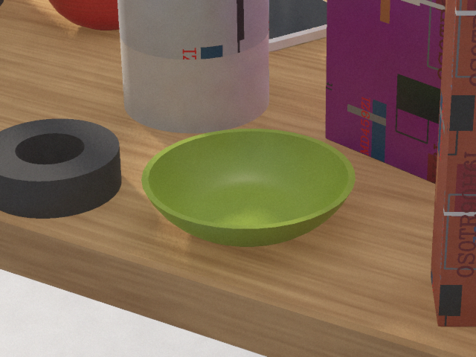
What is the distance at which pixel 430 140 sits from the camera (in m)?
0.648

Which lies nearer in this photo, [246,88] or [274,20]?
[246,88]

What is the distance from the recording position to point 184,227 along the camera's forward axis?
59.4cm

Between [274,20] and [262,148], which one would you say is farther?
[274,20]

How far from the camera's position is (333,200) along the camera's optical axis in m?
0.617

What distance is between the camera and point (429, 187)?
653 millimetres

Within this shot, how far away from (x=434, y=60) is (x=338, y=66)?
0.199ft

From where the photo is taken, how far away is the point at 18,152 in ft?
2.163

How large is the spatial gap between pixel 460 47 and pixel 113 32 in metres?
0.366

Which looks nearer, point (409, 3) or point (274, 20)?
point (409, 3)

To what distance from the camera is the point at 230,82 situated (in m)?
0.700

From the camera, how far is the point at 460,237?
0.533 metres

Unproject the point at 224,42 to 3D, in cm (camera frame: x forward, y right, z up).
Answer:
(68.8, -0.7, 6.6)

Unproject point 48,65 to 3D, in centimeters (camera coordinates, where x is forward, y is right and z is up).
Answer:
(78.7, -10.5, 6.3)

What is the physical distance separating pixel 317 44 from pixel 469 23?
31.7cm

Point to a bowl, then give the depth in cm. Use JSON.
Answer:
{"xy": [248, 185], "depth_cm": 64.9}

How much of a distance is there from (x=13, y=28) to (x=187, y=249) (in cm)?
27.9

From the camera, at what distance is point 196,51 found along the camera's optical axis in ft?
2.253
